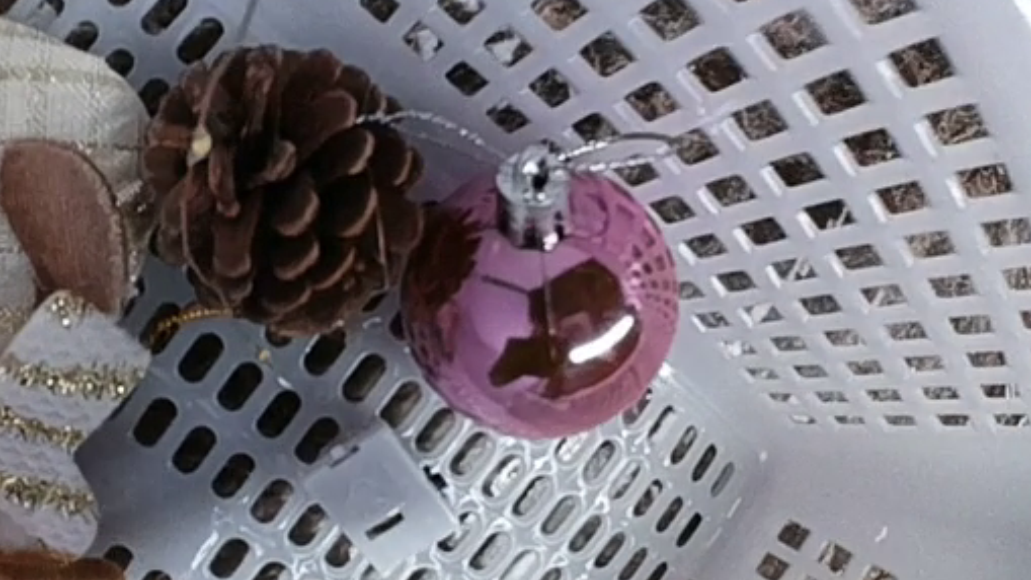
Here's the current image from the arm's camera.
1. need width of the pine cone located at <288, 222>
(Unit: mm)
Maybe 38 millimeters.
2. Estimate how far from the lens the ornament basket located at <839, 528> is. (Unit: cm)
Depth: 15.0 centimeters.
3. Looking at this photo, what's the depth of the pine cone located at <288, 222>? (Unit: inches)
3.6 inches, roughly.
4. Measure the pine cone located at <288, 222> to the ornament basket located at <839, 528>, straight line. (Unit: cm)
Approximately 15.2 centimeters.
